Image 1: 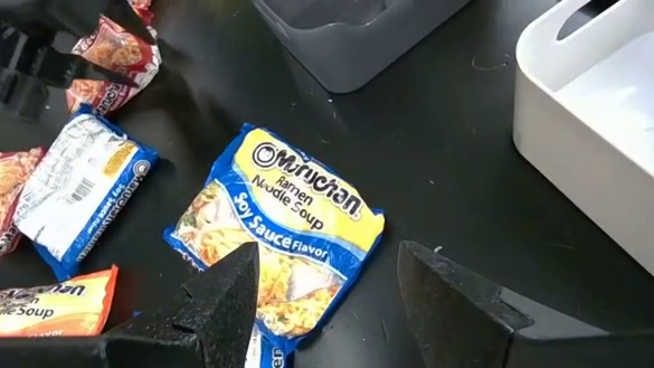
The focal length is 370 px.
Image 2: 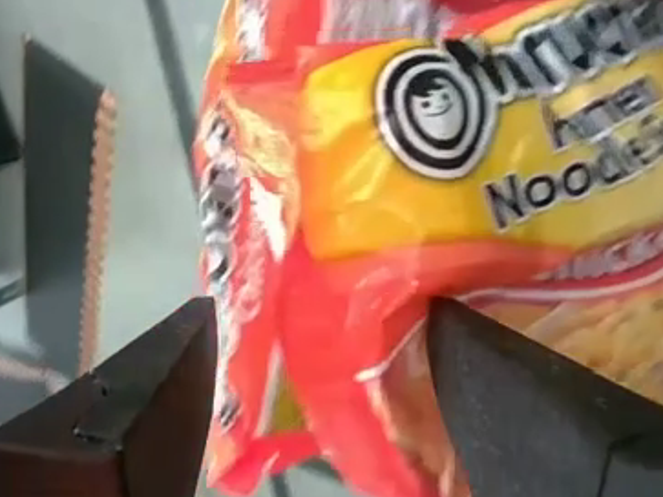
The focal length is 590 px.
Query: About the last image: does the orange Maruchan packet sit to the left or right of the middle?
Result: right
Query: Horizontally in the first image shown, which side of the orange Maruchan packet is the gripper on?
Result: right
